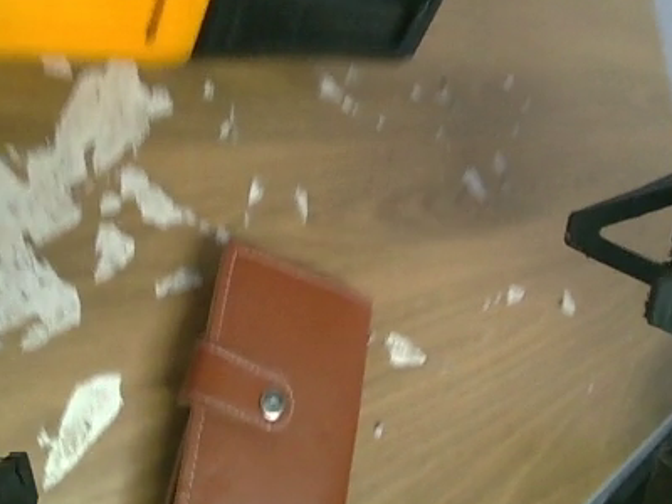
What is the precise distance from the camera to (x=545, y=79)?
462 mm

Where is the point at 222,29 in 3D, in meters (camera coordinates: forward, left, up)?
(0.207, 0.036, 0.070)

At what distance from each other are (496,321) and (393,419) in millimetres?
104

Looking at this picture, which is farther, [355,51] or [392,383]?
[392,383]

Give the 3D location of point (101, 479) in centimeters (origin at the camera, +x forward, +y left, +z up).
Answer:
(19.8, 7.1, -6.9)

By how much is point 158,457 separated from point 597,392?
33.5cm

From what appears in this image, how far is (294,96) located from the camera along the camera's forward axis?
0.923 ft

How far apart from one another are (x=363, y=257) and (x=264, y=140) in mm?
71

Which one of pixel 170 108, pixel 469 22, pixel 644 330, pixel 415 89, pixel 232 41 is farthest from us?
pixel 644 330

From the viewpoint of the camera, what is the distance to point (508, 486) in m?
0.35

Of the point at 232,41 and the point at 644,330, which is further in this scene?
the point at 644,330

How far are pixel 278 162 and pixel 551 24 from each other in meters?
0.31

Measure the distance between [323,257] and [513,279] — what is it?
156mm

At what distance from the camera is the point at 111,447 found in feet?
0.66

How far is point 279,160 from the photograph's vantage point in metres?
0.27

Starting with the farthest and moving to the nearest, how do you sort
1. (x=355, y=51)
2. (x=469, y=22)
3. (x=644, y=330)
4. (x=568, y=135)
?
(x=644, y=330)
(x=568, y=135)
(x=469, y=22)
(x=355, y=51)

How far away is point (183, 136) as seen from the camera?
0.780 feet

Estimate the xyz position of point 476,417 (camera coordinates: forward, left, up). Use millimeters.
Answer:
(343, -73, -86)

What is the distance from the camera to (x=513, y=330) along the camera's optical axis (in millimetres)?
381

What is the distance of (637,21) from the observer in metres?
0.63

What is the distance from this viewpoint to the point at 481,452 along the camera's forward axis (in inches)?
13.43

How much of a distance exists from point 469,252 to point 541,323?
8.3 cm

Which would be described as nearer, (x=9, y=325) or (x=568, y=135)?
(x=9, y=325)
